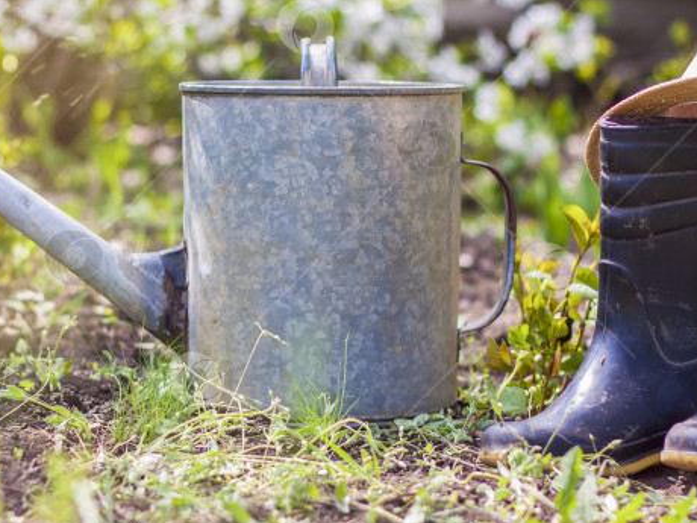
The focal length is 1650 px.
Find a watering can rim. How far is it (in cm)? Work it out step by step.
Location: (325, 91)
Opposite edges: (182, 88), (464, 88)
Apparent span = 464 - 182 = 282 px
Actual span ~ 21.8 cm
Depth = focal length * actual span / apparent span = 1650 * 21.8 / 282 = 127.6 cm
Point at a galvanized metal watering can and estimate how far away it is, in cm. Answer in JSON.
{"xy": [255, 225], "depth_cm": 129.9}
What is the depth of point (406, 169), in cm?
130.0
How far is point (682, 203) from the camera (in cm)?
124.1
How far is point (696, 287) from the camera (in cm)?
125.4
